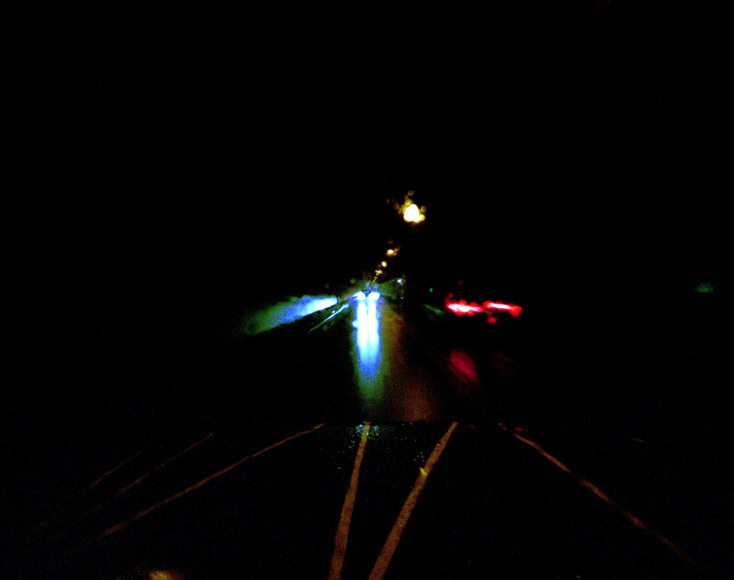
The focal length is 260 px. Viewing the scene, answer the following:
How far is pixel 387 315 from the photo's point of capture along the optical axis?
1698cm

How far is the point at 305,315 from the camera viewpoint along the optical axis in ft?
46.0

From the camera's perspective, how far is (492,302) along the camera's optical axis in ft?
20.9

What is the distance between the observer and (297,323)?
40.0 ft

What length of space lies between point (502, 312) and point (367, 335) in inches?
188

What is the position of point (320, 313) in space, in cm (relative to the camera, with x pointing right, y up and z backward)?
(-313, -136, -1670)

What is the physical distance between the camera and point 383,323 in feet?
42.0

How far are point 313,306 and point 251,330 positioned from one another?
8.75m

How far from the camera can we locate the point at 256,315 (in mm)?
8190

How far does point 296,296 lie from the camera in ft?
42.6

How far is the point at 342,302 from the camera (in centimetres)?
3180

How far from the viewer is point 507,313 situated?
6.10 meters

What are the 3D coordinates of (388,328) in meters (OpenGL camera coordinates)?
(0.88, -1.52, -11.03)

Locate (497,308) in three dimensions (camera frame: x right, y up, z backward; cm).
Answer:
(308, -37, -616)

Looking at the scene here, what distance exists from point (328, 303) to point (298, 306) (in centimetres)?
942
